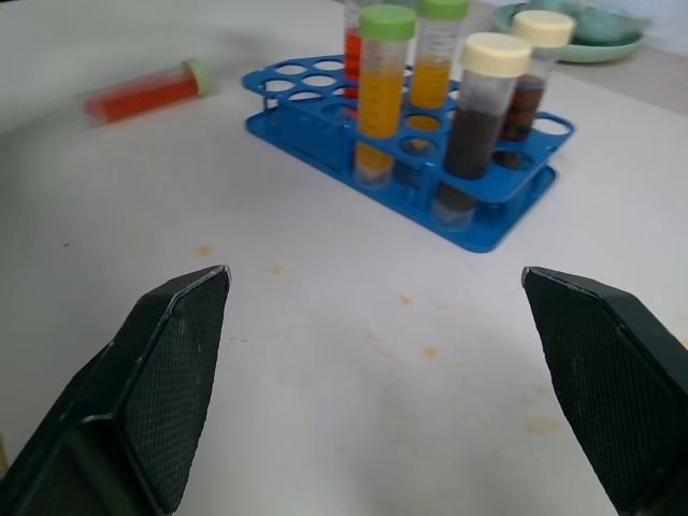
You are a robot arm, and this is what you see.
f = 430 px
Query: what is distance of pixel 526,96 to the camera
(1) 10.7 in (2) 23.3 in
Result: (1) 10.7 in
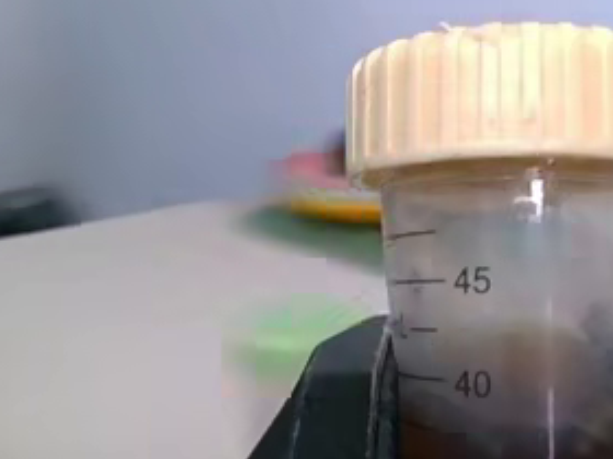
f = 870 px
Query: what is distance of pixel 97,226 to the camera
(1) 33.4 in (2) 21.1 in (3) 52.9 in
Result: (1) 33.4 in
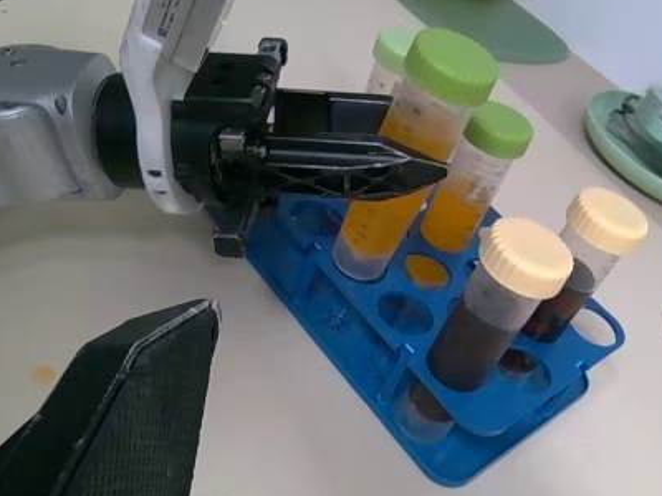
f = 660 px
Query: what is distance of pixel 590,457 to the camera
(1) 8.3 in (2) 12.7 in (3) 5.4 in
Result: (2) 12.7 in
